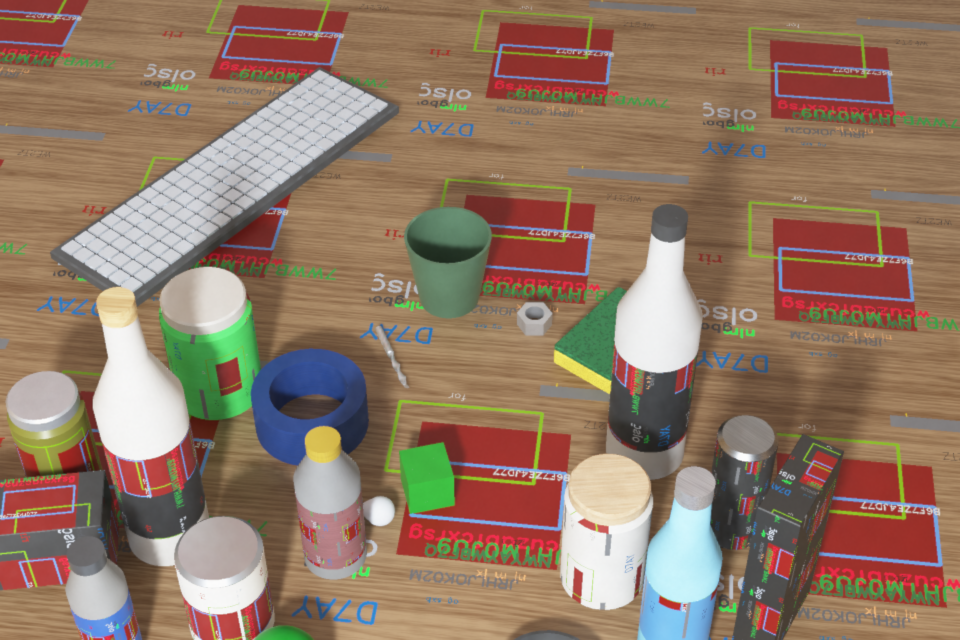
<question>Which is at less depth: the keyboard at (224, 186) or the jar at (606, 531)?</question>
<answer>The jar.</answer>
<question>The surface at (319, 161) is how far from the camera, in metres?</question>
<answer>~1.82 m.</answer>
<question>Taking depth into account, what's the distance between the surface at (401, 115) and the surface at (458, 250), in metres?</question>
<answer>~0.30 m.</answer>
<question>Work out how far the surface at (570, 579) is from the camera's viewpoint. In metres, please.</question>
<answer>~1.38 m.</answer>
